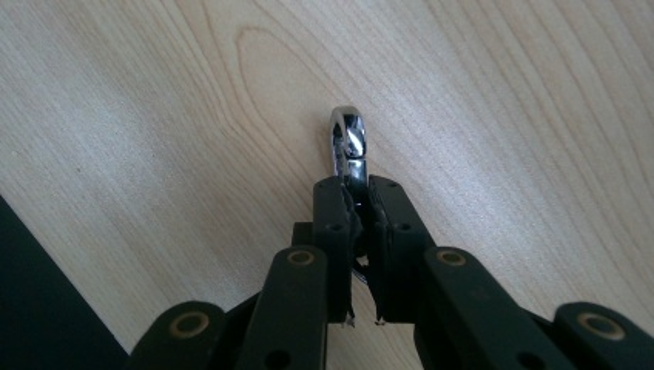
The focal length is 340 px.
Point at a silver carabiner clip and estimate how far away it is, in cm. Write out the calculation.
Position in the image: (347, 128)
Opposite edges: (346, 106), (352, 195)
Size in pixels = √((352 - 346)² + (195 - 106)²) = 89 px
Real size ≈ 2.3 cm
Distance = focal length × real size / size in pixels = 340 × 2.3 / 89 = 8.8 cm
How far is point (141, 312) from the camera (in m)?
0.118
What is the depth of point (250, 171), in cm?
11.6
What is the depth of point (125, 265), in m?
0.117
